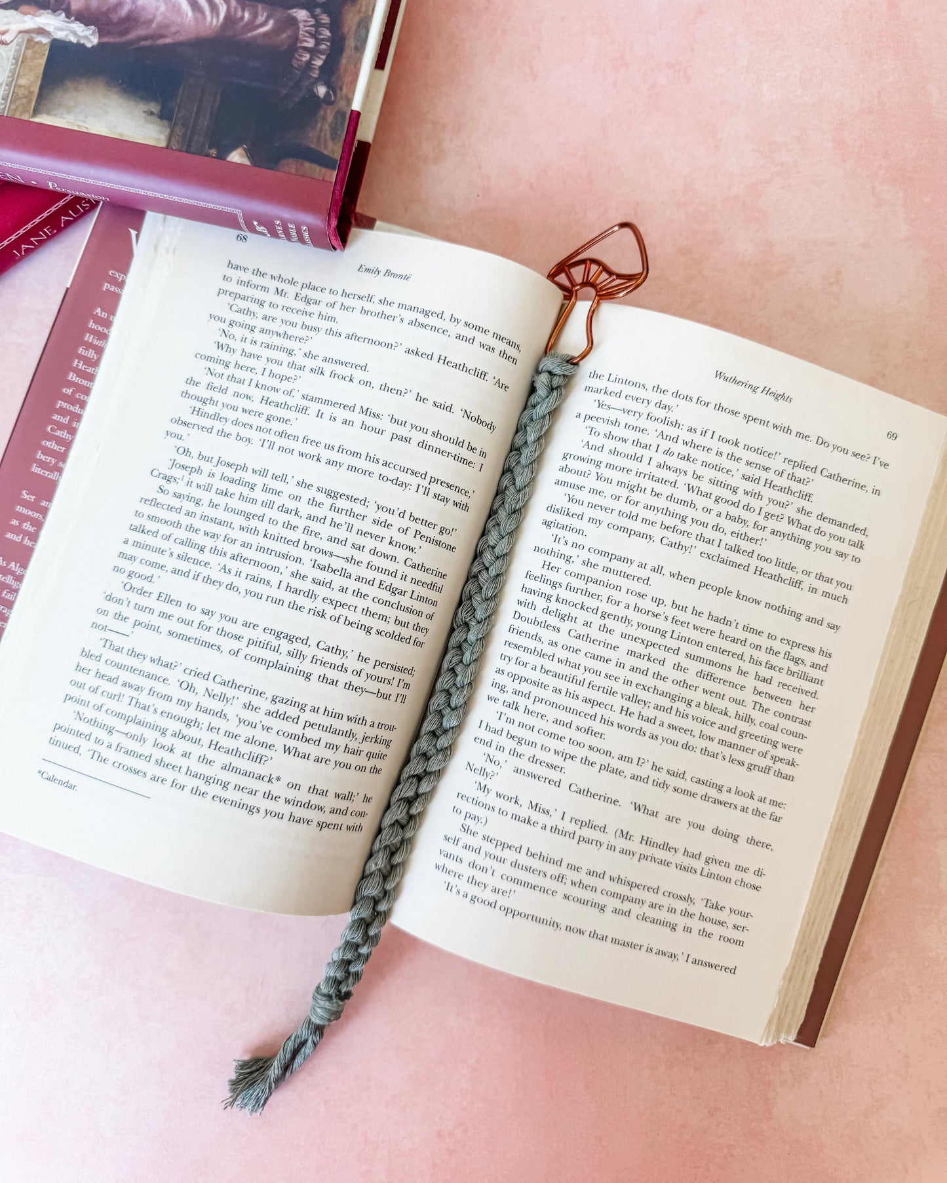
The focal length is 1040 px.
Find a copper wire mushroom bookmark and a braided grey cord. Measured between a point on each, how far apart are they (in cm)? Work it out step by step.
Copper wire mushroom bookmark: pixel (594, 280), depth ≈ 28.9 cm
Braided grey cord: pixel (425, 750), depth ≈ 27.7 cm
Difference in the image plane ≈ 13.7 cm
Depth difference = 28.9 - 27.7 = 1.2 cm
Distance = √(difference in the image plane² + depth difference²) = √(13.7² + 1.2²) = 13.8 cm
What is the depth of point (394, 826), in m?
0.277
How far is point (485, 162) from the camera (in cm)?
30.8
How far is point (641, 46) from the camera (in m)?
0.307
